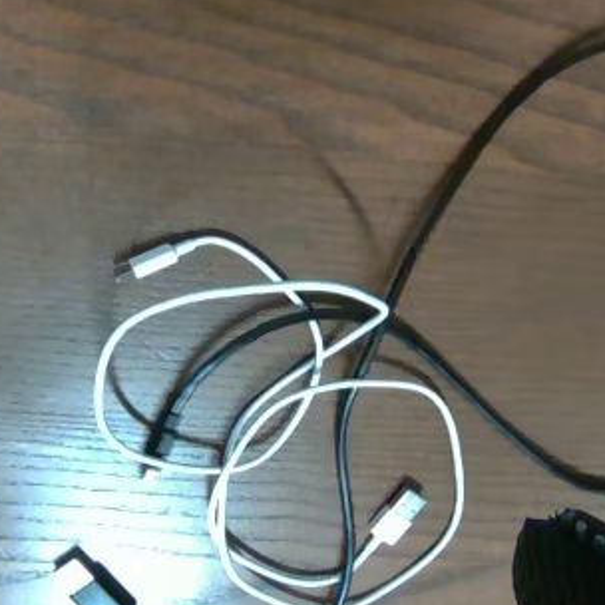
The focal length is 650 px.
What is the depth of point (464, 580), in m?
0.301
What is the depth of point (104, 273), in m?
0.243
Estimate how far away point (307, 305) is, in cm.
25.7
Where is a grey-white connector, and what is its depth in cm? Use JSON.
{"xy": [395, 518], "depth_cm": 28.2}
